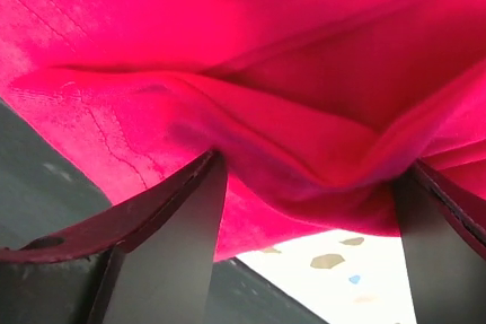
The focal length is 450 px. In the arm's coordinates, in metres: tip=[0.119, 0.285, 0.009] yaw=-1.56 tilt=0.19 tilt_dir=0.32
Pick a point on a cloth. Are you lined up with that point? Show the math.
Cloth: pixel (342, 3)
Going straight down, the gripper lands at: (305, 157)
Offset right in the image: about 0.010 m
Offset up in the image: about 0.056 m
Image right, in the arm's axes = (cos(yaw), sin(yaw)) = (cos(-1.56), sin(-1.56)) = (0.011, -1.000)
Image up, in the arm's axes = (-sin(yaw), cos(yaw)) = (1.000, 0.011)
Move = offset right * image right + offset up * image up = 0.010 * (0.011, -1.000) + 0.056 * (1.000, 0.011) = (0.056, -0.009) m
Target = tip + move = (0.119, 0.285) + (0.056, -0.009) = (0.175, 0.276) m
Distance to move = sqrt(0.056^2 + (-0.009)^2) = 0.057 m
Lined up (within 0.02 m)? 0.057 >= 0.02, so no
